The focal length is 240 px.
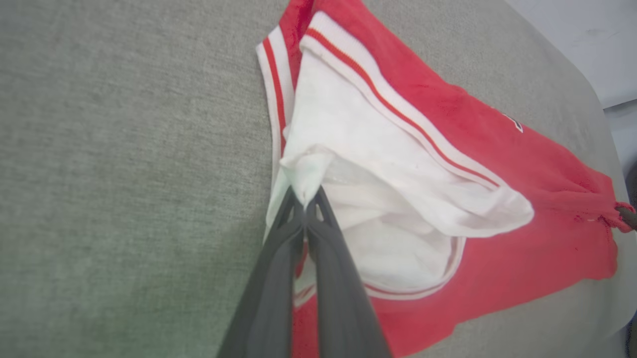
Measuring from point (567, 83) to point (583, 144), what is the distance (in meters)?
0.09

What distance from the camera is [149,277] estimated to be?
3.69 inches

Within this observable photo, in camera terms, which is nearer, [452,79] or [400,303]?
[400,303]

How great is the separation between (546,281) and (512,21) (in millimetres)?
306

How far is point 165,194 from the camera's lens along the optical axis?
100mm

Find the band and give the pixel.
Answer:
(497, 164)

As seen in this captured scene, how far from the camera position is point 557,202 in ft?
0.74

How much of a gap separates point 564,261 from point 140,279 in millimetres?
345

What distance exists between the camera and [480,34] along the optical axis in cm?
23.9

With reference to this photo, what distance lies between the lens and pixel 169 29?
0.370ft

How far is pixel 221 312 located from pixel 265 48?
0.429 feet

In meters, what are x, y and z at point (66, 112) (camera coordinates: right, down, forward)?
(-0.098, -0.023, 0.090)

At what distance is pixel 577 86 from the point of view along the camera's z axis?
34.8 centimetres

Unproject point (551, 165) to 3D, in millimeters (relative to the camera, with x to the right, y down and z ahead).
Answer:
(234, -5, 235)

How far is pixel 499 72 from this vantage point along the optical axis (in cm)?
23.5

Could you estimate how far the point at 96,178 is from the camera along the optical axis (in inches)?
3.59

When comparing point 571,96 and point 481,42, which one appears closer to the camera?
point 481,42

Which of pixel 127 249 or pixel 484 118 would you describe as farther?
pixel 484 118
